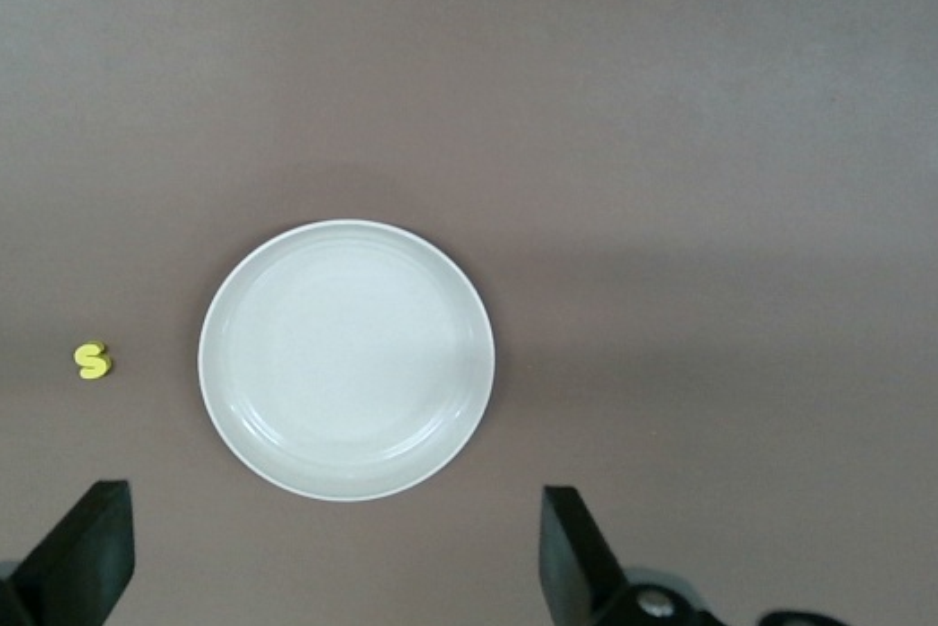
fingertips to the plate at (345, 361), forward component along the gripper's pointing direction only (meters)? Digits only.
0.317

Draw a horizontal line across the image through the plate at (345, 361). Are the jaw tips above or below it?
Below

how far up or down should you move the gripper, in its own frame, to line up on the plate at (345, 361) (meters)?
0.056 down

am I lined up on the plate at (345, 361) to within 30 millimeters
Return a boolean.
False

